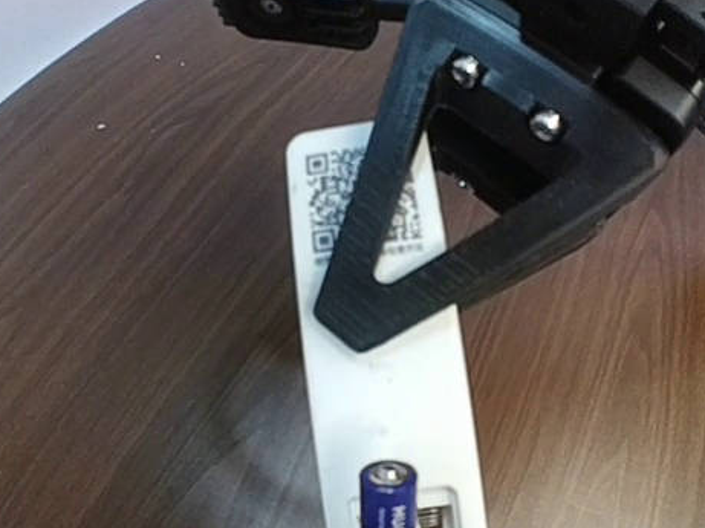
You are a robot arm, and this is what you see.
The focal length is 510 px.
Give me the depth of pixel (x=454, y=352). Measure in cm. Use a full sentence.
The camera sees pixel (x=454, y=352) at a depth of 10.8cm.

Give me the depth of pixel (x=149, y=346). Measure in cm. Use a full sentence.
The camera sees pixel (x=149, y=346) at a depth of 28.2cm.

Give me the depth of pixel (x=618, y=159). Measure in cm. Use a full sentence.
The camera sees pixel (x=618, y=159) at a depth of 9.1cm.

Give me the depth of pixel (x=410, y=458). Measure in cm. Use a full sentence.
The camera sees pixel (x=410, y=458) at a depth of 10.3cm.

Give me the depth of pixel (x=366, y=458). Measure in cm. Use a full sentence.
The camera sees pixel (x=366, y=458) at a depth of 10.5cm.

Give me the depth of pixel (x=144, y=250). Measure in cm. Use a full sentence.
The camera sees pixel (x=144, y=250) at a depth of 32.4cm.

